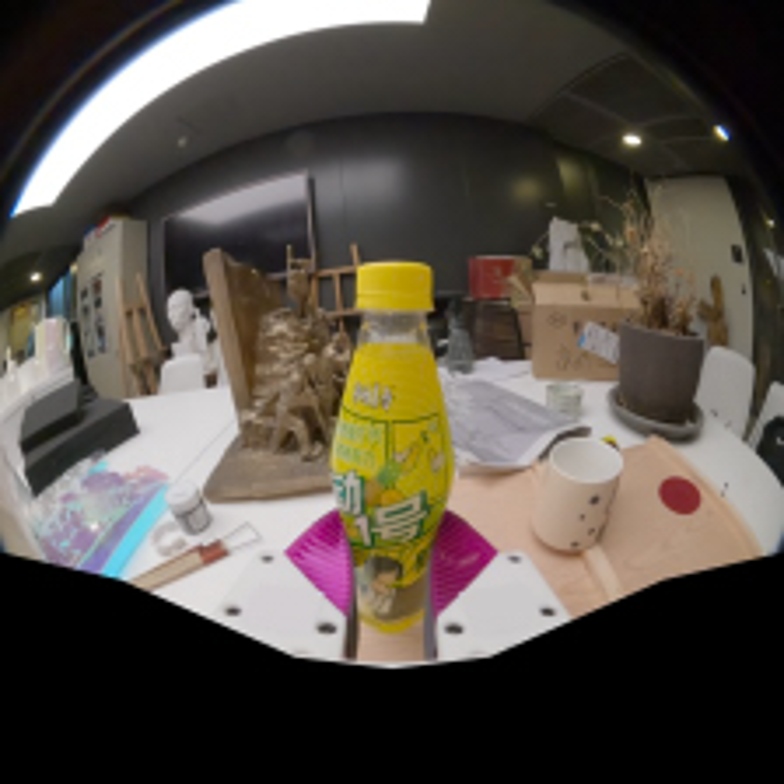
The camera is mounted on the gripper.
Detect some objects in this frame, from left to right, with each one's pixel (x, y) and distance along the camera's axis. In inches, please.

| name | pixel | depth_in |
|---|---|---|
| white plaster bust | [183, 316] | 76.7 |
| small white jar | [183, 502] | 12.6 |
| wooden handled clay tool | [194, 558] | 11.0 |
| brown relief sculpture | [288, 369] | 21.2 |
| red box | [488, 274] | 73.5 |
| cardboard box | [561, 309] | 28.1 |
| white speckled mug | [582, 474] | 11.5 |
| wooden handled clay tool | [596, 561] | 8.7 |

